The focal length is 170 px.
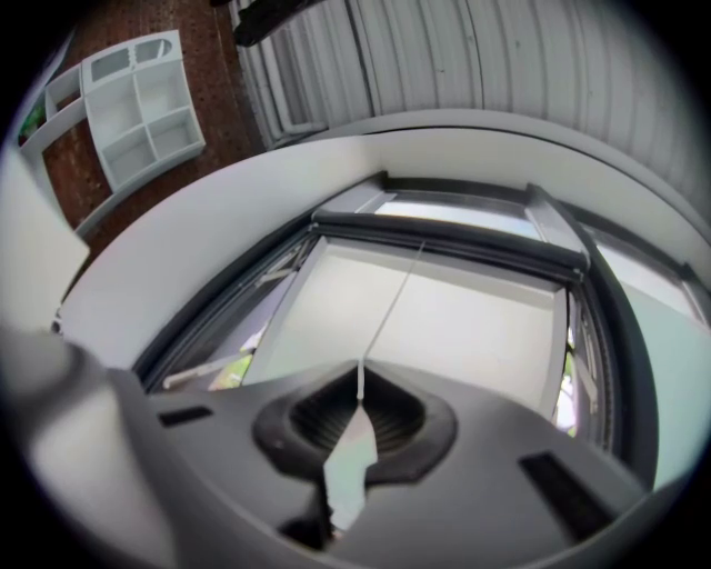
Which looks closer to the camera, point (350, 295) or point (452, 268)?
point (452, 268)

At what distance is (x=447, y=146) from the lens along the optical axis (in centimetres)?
70.0

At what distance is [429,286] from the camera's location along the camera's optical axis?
17.51 inches

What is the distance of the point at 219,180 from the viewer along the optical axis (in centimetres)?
33.0

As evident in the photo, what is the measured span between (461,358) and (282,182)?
742 millimetres

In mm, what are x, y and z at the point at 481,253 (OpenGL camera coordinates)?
(287, 62, -341)

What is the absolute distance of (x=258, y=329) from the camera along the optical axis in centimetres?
52.8

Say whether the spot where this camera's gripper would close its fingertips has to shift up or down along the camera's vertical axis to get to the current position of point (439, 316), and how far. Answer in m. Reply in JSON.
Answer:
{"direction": "down", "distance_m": 0.039}

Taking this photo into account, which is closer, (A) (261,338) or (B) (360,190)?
(A) (261,338)

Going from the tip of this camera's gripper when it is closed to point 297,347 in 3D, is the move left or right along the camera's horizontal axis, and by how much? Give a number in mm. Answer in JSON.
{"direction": "left", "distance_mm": 190}

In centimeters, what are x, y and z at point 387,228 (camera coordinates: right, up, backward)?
(7.6, 14.4, -44.8)

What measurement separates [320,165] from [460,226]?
0.590m

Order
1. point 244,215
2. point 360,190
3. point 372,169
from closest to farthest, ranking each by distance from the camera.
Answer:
point 244,215 → point 360,190 → point 372,169

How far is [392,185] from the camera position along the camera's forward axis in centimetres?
100.5

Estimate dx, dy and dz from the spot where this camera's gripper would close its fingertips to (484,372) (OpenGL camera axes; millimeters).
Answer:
(292, -158, -192)

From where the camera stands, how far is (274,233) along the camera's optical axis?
512 millimetres

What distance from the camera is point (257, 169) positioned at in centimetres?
40.8

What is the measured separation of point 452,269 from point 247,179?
65.1 centimetres

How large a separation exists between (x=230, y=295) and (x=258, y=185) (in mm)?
341

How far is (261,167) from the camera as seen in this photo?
0.417m

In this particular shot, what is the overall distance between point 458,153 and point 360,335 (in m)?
1.026

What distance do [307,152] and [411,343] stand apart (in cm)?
73.7

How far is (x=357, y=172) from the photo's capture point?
2.668ft

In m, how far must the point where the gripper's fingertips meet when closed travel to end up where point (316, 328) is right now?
0.422

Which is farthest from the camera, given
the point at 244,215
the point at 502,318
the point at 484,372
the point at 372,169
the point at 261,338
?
the point at 372,169

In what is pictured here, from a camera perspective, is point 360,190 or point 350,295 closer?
point 350,295

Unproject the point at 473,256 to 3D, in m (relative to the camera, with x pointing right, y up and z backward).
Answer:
(0.275, 0.058, -0.355)
